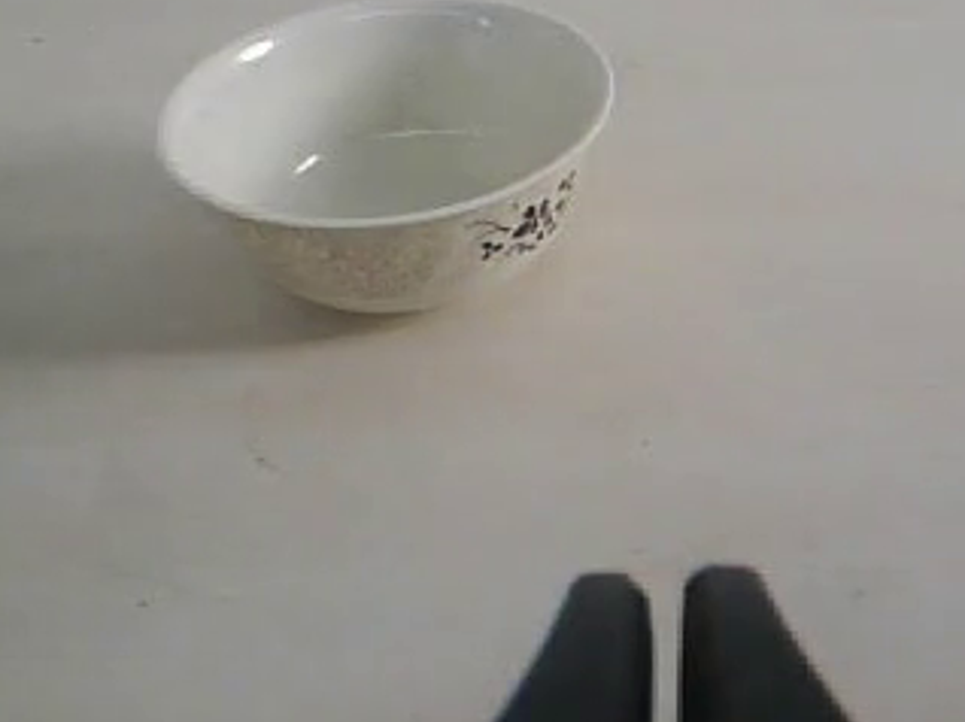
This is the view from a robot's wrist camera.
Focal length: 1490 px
How wide should I open the fingers to get around the white bowl located at (389, 150) in cm?
11.0 centimetres
